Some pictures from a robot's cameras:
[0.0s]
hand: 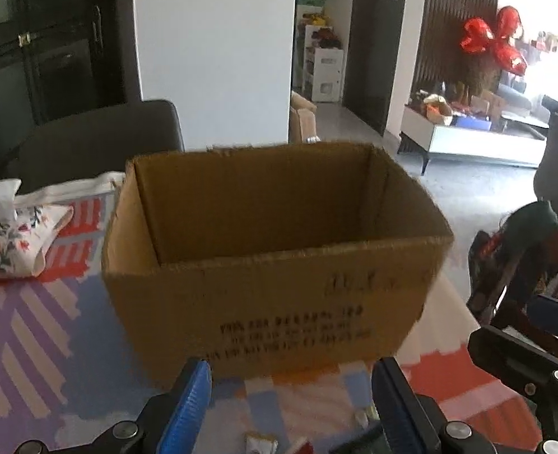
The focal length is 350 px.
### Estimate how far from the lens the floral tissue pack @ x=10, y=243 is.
34.8 cm

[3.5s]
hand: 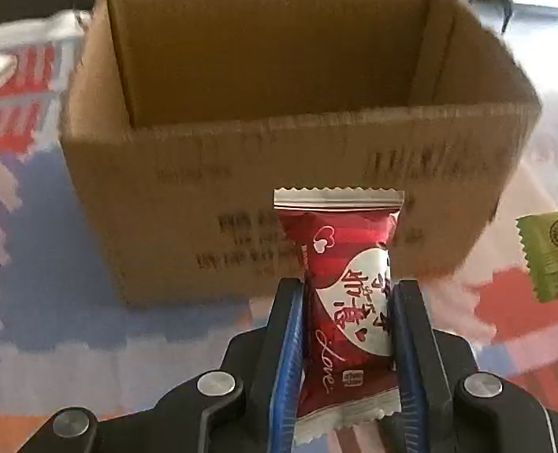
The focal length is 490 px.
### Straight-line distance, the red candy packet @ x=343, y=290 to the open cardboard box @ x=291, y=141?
10.2 cm

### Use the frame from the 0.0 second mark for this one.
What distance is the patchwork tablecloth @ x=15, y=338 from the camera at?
29.8 cm

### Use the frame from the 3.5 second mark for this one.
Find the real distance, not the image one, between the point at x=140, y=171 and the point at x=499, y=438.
17.7 cm

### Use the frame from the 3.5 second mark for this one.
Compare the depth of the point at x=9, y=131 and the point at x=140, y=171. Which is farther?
the point at x=9, y=131

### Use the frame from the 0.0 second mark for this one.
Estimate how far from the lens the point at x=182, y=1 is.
103.4 cm

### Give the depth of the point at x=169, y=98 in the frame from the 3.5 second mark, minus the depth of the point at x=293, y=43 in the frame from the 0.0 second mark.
-89.4 cm

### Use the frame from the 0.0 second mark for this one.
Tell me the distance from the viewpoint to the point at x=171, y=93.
124.1 cm

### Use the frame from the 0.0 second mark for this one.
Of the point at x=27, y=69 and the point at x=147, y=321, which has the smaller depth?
the point at x=147, y=321

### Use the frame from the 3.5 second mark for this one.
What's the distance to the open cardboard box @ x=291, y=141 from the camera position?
20.1 cm

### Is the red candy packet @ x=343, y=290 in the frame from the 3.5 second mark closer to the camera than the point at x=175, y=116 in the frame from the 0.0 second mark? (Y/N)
Y

